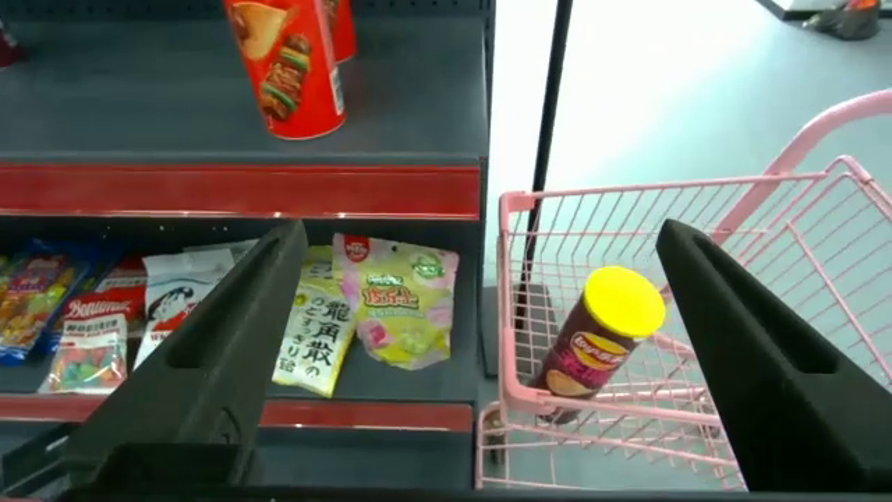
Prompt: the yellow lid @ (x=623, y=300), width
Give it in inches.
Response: Approximately 2.7 inches.

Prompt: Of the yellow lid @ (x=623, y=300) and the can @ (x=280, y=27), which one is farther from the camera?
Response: I think the yellow lid.

